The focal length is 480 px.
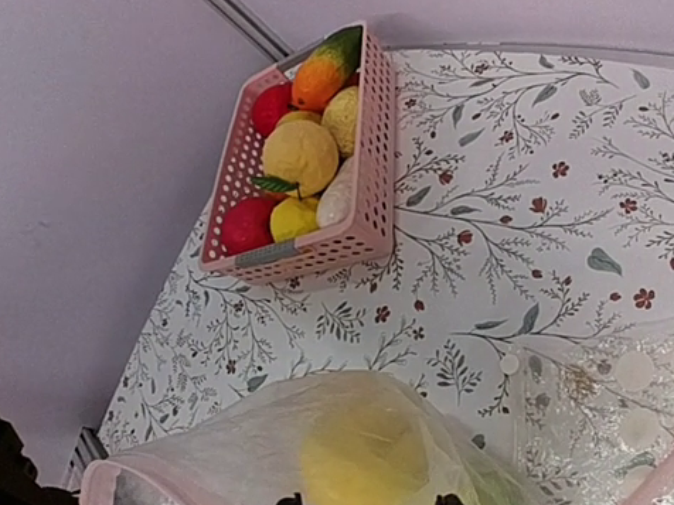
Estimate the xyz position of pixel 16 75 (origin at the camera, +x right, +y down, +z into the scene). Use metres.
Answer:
(-0.439, -0.243, 0.531)

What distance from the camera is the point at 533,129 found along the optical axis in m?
0.430

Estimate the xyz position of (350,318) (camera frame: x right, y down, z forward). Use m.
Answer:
(0.013, 0.065, 0.471)

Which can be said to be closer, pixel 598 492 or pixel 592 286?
pixel 598 492

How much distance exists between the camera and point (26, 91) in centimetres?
54.7

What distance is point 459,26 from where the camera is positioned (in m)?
0.530

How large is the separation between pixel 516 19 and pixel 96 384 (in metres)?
0.807

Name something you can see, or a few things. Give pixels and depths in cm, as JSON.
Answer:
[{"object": "pink slatted basket", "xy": [374, 146], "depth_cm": 47.9}]

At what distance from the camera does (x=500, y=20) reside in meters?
0.483

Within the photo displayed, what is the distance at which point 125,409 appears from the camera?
657 mm

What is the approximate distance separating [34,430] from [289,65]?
2.276ft

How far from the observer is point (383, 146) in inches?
19.71

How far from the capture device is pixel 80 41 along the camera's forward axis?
1.903 ft

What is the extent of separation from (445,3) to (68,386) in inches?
30.74

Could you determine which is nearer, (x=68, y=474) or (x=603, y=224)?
(x=603, y=224)

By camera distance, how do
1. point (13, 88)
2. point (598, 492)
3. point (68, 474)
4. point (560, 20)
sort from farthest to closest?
point (68, 474) → point (13, 88) → point (560, 20) → point (598, 492)

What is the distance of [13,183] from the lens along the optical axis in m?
0.567

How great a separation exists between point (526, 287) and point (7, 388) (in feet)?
2.408
